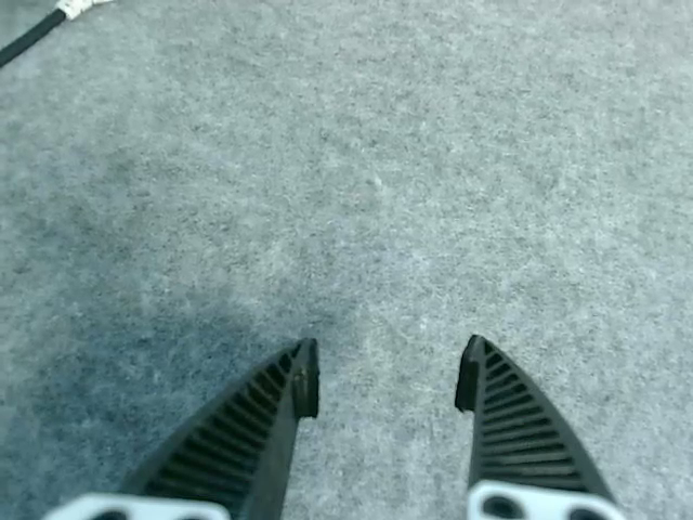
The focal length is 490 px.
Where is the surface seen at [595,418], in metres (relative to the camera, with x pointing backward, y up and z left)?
(-0.179, -0.058, -0.086)

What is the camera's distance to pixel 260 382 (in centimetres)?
11.2

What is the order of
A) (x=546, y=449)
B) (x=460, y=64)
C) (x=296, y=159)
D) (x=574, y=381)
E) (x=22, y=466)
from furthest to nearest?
(x=460, y=64) > (x=296, y=159) > (x=574, y=381) > (x=22, y=466) > (x=546, y=449)

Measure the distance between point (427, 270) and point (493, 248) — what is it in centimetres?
3.2

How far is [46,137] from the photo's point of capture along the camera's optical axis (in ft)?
0.66

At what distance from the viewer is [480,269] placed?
0.20 meters

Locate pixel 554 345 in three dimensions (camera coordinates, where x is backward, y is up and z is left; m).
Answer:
(-0.190, -0.033, -0.076)

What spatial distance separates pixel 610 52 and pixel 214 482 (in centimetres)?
30.3

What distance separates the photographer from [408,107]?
23.8 centimetres

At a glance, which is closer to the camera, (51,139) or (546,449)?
(546,449)

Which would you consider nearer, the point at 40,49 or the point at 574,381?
the point at 574,381

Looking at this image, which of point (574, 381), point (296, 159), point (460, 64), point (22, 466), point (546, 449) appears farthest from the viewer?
point (460, 64)

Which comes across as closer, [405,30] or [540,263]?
[540,263]

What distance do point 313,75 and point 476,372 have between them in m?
0.18

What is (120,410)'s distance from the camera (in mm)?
159

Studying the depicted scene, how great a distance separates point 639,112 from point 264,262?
0.21 m

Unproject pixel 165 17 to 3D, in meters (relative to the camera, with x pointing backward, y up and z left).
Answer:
(-0.239, 0.118, 0.095)

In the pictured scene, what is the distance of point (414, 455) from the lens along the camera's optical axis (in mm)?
164

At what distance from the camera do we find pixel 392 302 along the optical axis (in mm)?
188

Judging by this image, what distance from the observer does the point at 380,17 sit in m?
0.27

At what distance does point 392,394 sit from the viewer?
17.2 cm

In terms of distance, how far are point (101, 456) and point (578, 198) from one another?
21.6 cm

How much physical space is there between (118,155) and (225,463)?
0.16 m
